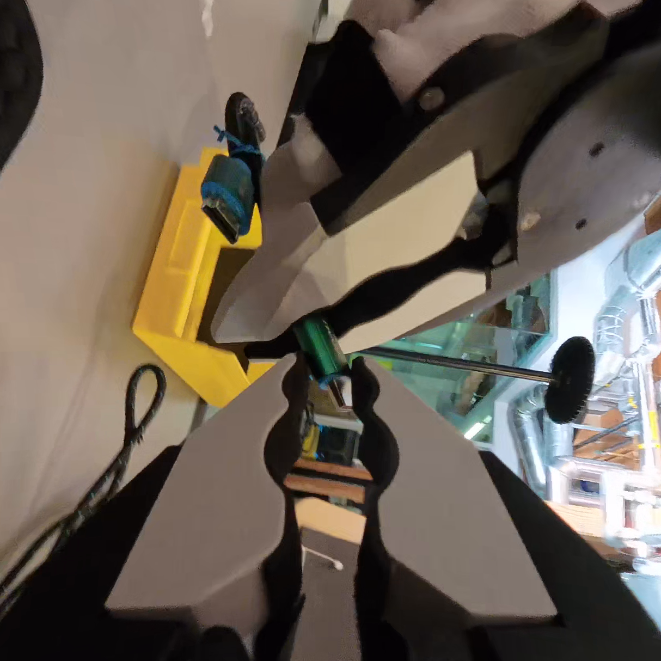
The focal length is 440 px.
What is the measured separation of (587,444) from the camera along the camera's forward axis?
12.704 feet

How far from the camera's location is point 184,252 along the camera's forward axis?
418 mm

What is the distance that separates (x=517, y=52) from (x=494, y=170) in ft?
0.082

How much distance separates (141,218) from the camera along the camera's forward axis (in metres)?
0.419

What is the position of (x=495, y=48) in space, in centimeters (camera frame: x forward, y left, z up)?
(11.0, -3.7, 6.0)

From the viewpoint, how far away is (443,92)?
4.38 inches

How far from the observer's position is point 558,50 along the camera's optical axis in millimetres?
106

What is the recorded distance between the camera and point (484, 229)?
0.158m

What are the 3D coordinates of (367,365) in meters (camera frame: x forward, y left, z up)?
(0.125, -0.011, -0.012)

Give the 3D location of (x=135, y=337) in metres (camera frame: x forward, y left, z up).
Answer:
(0.425, 0.185, -0.013)

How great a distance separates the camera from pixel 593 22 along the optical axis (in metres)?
0.106

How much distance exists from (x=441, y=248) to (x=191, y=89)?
44.9 centimetres

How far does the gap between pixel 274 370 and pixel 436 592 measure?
0.075 m

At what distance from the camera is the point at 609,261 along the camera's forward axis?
148.36 inches

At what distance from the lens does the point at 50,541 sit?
31.5cm

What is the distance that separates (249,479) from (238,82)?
84.6 centimetres
